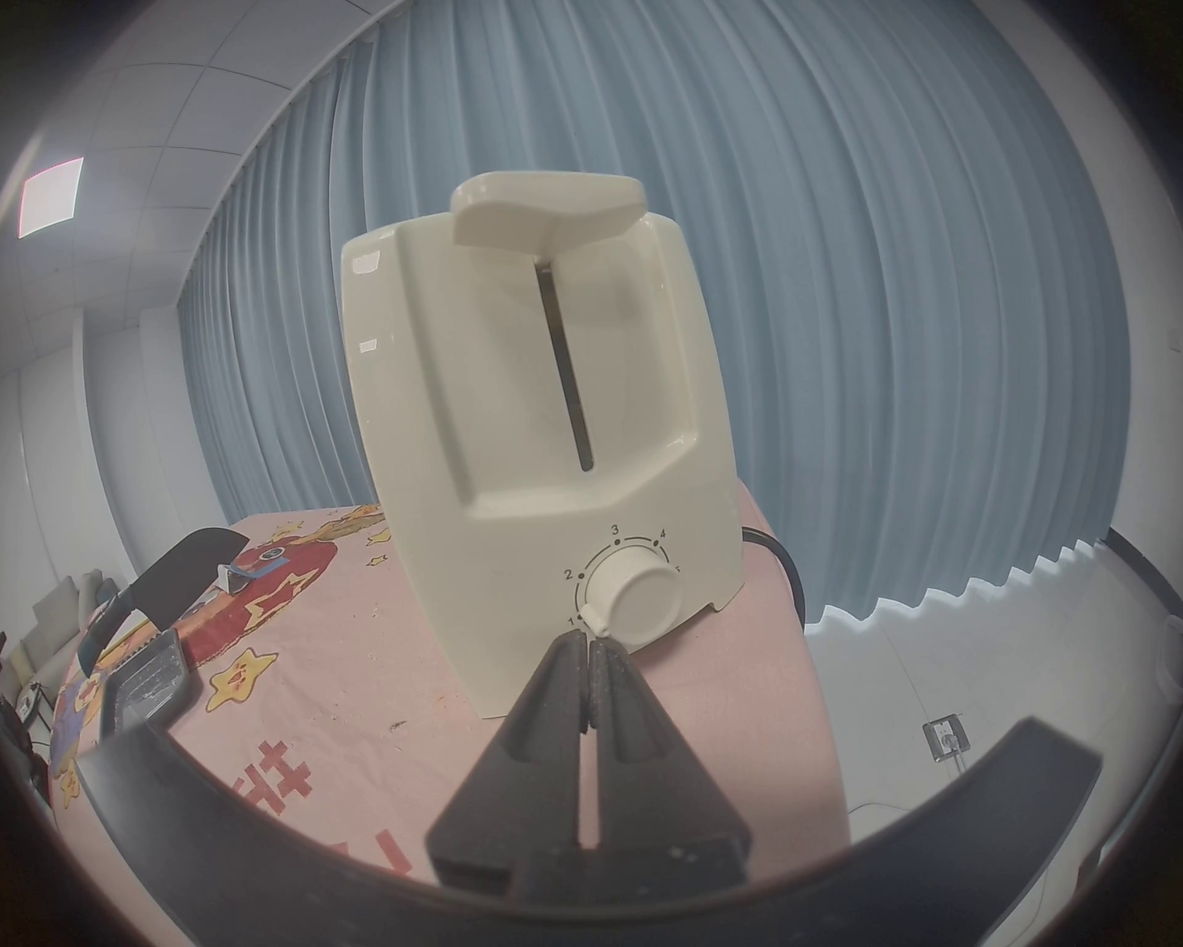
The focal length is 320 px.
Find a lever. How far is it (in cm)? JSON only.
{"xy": [550, 208], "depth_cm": 5.5}
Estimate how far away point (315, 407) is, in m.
1.089
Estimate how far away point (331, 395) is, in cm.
101.4
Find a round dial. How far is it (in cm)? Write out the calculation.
Pixel: (632, 588)
Edge pixels: (592, 633), (667, 562)
Span in pixels = √((667 - 592)² + (633 - 562)²) = 103 px
Actual span ≈ 3.0 cm
Distance = focal length × actual span / span in pixels = 320 × 3.0 / 103 = 9.3 cm
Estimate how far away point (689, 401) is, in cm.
10.6
